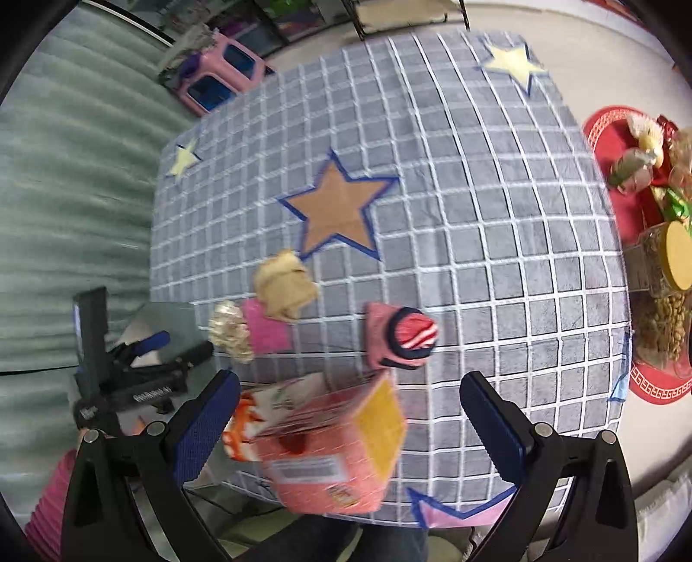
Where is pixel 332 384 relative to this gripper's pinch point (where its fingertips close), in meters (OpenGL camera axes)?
(-0.020, -0.068, -0.173)

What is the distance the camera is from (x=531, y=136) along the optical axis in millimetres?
221

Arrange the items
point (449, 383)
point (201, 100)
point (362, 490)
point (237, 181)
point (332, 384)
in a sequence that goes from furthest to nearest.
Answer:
point (201, 100), point (237, 181), point (332, 384), point (449, 383), point (362, 490)

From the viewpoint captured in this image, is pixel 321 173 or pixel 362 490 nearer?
pixel 362 490

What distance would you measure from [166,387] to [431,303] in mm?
264

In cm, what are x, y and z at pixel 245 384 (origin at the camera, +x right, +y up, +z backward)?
(-14.8, -12.7, -34.8)

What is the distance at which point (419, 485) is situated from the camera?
10.08 inches

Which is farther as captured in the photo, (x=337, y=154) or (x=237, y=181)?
(x=237, y=181)

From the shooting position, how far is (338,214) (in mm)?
305

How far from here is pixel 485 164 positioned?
24.6cm

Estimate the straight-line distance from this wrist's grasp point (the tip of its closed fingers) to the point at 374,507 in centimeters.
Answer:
10.6

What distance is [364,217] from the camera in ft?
0.964

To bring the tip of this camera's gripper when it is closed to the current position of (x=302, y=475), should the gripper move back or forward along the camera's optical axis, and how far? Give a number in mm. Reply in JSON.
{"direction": "forward", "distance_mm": 21}

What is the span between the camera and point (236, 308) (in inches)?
12.11

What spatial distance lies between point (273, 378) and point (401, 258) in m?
0.220

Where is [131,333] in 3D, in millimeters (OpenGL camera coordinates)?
(-383, -67, -351)

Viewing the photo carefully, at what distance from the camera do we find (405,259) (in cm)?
27.8

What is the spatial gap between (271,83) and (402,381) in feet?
1.650

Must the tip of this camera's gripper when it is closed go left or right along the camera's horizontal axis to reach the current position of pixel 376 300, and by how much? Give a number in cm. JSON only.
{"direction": "right", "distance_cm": 3.0}

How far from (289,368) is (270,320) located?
67 millimetres

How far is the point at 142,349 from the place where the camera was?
0.773 ft

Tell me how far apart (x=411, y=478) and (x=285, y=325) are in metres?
0.245

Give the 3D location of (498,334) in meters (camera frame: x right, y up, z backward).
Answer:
(0.155, -0.041, -0.243)

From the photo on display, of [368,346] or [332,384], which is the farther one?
[332,384]

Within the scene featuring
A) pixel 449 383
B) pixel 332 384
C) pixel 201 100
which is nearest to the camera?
pixel 449 383

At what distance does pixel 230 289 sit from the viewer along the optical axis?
1.177ft

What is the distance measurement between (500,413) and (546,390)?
22.5 cm
